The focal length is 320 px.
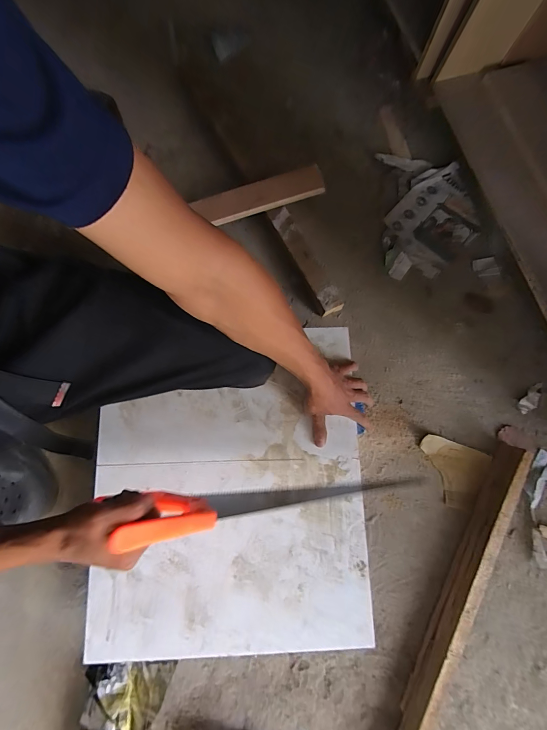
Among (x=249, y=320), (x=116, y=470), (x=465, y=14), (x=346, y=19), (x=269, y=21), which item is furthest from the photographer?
(x=269, y=21)

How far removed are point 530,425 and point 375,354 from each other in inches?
12.88

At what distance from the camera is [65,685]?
534mm

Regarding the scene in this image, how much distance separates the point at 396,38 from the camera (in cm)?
72.0

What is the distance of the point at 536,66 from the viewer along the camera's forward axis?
0.70m

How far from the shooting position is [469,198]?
0.69 meters

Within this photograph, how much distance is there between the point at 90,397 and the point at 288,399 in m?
0.29

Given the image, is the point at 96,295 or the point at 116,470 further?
the point at 116,470

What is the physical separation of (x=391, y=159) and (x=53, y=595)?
1.10 meters

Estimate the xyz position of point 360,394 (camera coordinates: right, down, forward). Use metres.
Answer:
(0.146, 0.049, 0.530)

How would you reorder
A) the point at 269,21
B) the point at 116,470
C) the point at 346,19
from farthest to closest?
the point at 269,21, the point at 346,19, the point at 116,470

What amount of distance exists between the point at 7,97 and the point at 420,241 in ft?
2.36

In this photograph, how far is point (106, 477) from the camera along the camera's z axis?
0.51 metres

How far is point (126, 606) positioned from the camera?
47.1 cm

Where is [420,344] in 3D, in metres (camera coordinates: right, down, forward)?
(0.301, -0.042, 0.648)

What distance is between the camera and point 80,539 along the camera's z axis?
30.4 cm

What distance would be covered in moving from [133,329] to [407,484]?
547 mm

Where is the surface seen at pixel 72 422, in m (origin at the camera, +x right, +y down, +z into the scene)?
(-0.336, 0.096, 0.529)

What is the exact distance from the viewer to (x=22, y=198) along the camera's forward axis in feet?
0.59

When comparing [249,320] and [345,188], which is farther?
[345,188]

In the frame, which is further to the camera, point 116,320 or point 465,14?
point 465,14

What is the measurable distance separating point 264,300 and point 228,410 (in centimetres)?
27.7

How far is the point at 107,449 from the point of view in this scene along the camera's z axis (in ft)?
1.70
